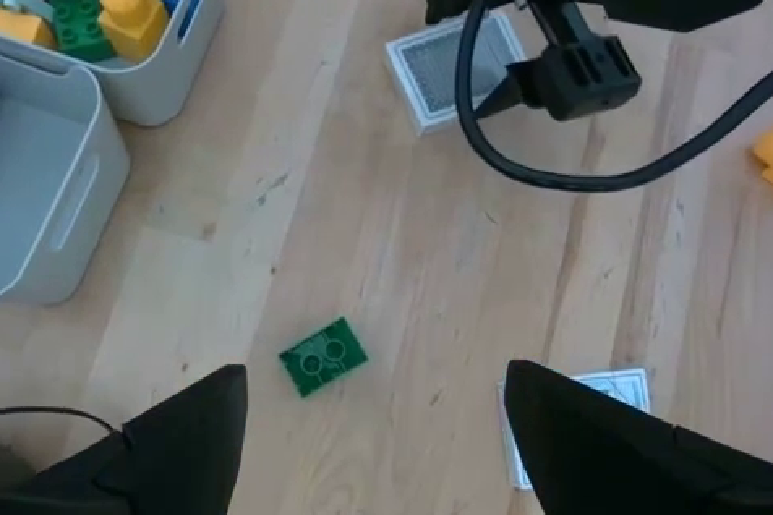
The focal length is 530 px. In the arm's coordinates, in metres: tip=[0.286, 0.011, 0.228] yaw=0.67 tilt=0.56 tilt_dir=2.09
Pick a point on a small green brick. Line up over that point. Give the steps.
Small green brick: pixel (321, 358)
Spot straight below the gripper: (312, 390)
Offset right in the picture: about 0.006 m
Offset up in the picture: about 0.020 m
Picture right, in the arm's axes = (cos(yaw), sin(yaw)) = (cos(0.67), sin(0.67)) = (0.784, 0.621)
Picture up, in the arm's axes = (-sin(yaw), cos(yaw)) = (-0.621, 0.784)
Move = offset right * picture right + offset up * picture up = 0.006 * (0.784, 0.621) + 0.020 * (-0.621, 0.784) = (-0.008, 0.019) m
New position = tip + move = (0.286, 0.011) + (-0.008, 0.019) = (0.278, 0.030) m
Distance to move = sqrt((-0.008)^2 + 0.019^2) = 0.021 m
Already lined up (within 0.02 m)? 0.021 >= 0.02, so no
